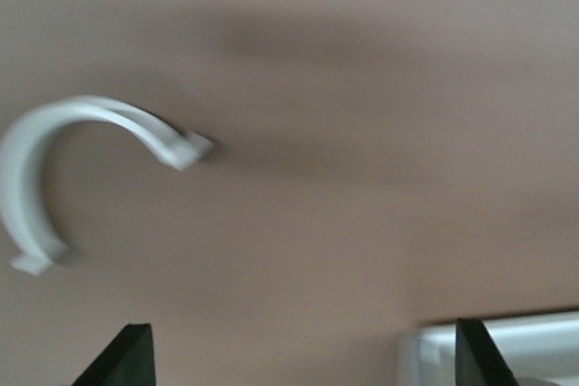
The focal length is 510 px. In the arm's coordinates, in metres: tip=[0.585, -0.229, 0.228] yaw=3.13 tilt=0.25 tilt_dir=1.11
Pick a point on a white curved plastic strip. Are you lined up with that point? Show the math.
White curved plastic strip: pixel (20, 157)
Spot straight below the gripper: (359, 125)
Gap right in the image ≈ -0.276 m
Gap up in the image ≈ -0.029 m
Image right, in the arm's axes = (cos(yaw), sin(yaw)) = (cos(3.13), sin(3.13)) = (-1.000, 0.012)
Image up, in the arm's axes = (-sin(yaw), cos(yaw)) = (-0.012, -1.000)
Move = gap right × image right + gap up × image up = -0.276 × (-1.000, 0.012) + (-0.029) × (-0.012, -1.000) = (0.276, 0.026) m
Target = tip + move = (0.585, -0.229) + (0.276, 0.026) = (0.861, -0.203) m
Length of the move = √(0.276² + 0.026²) = 0.277 m
Lined up (within 0.02 m)? 0.277 ≥ 0.02, so no
